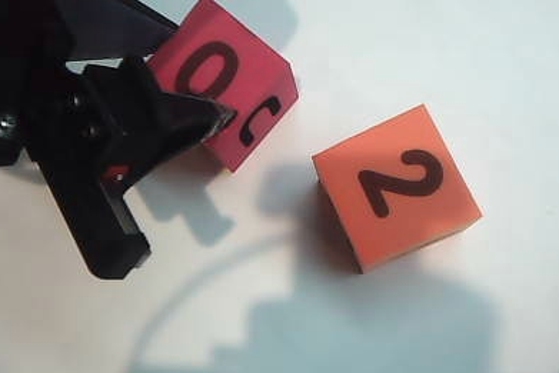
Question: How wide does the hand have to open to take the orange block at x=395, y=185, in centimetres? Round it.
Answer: 5 centimetres

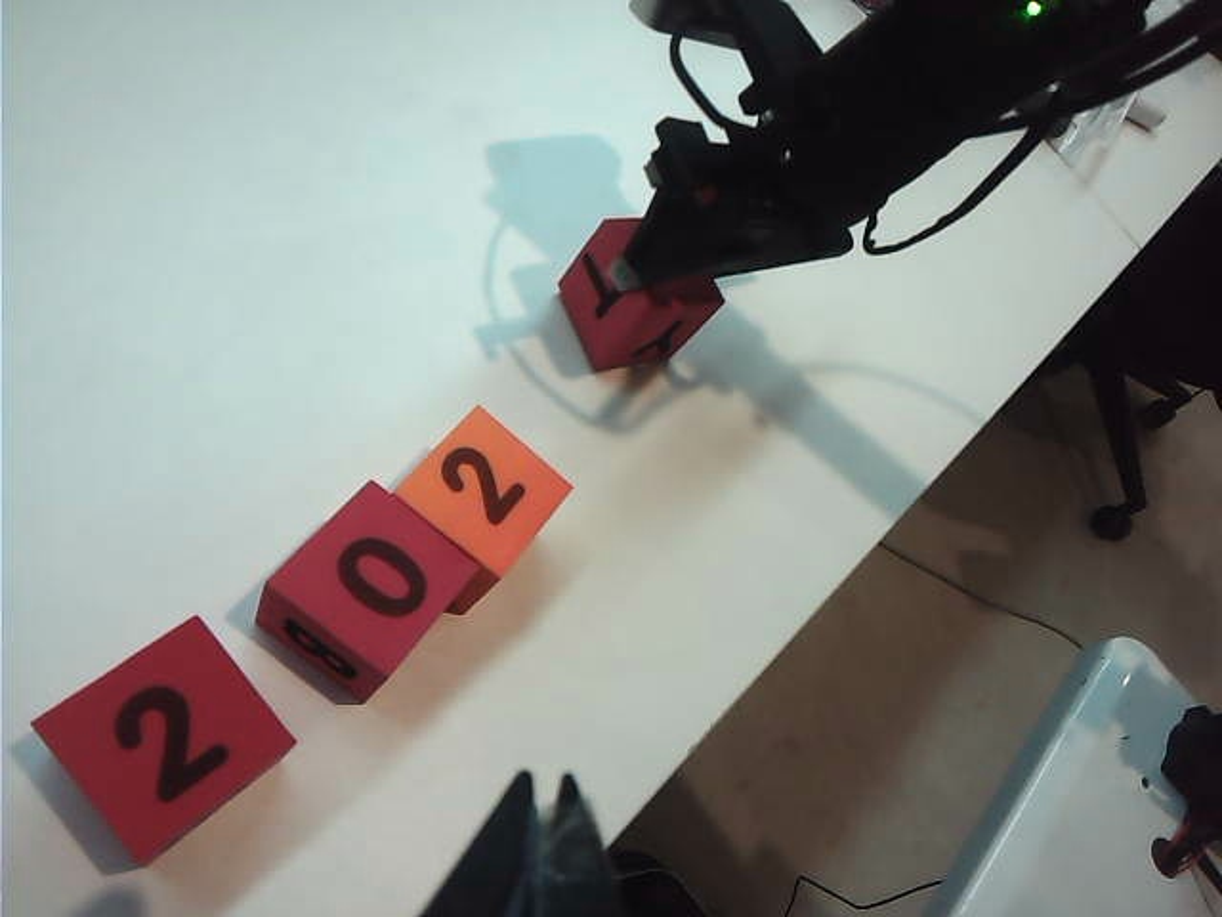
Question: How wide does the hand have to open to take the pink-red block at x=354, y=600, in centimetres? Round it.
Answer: 6 centimetres

